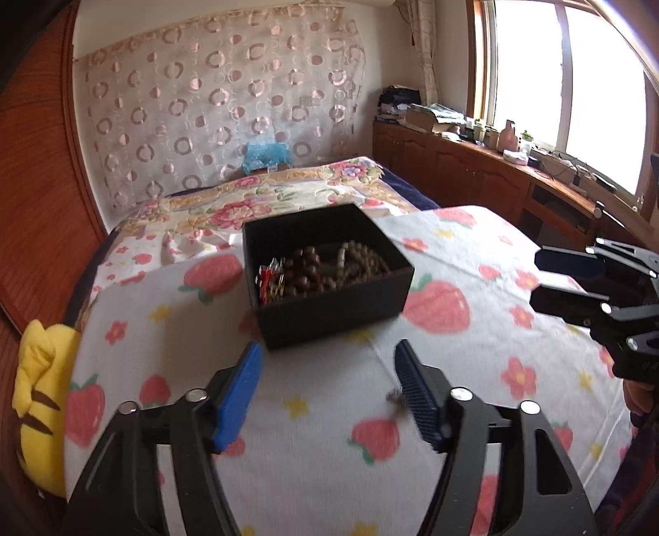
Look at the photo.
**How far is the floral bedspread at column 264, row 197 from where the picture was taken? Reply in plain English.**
The camera is separated from the floral bedspread at column 264, row 197 by 112cm.

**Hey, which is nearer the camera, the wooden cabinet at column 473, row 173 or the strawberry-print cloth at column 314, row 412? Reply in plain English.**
Weighing the wooden cabinet at column 473, row 173 against the strawberry-print cloth at column 314, row 412 for camera distance, the nearer is the strawberry-print cloth.

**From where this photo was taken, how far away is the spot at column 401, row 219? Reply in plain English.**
The spot at column 401, row 219 appears at a camera distance of 37cm.

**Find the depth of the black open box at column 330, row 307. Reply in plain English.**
The distance between the lens and the black open box at column 330, row 307 is 19cm.

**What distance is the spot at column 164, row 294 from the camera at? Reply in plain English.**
Seen from the camera, the spot at column 164, row 294 lies at a depth of 25cm.

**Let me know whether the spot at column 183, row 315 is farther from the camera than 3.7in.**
Yes

